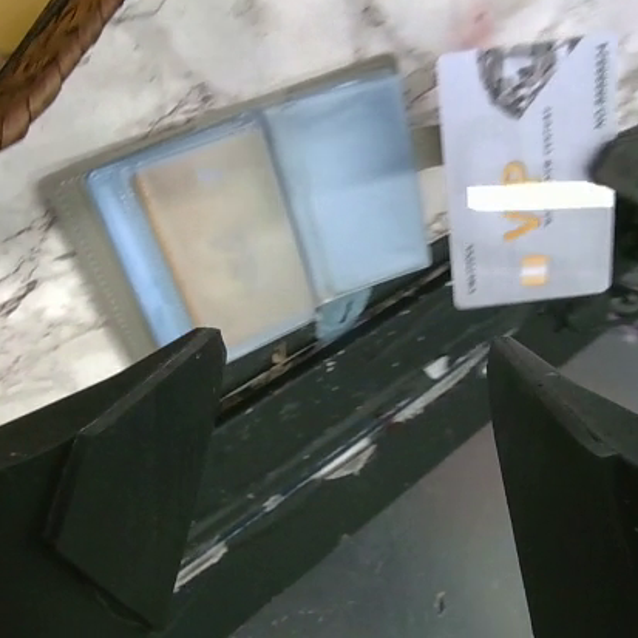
[INFO] forward gripper travel left to the white card seen at <527, 111>: 74 millimetres
[INFO] the white card seen at <527, 111> lateral offset from the gripper axis: 53 millimetres to the right
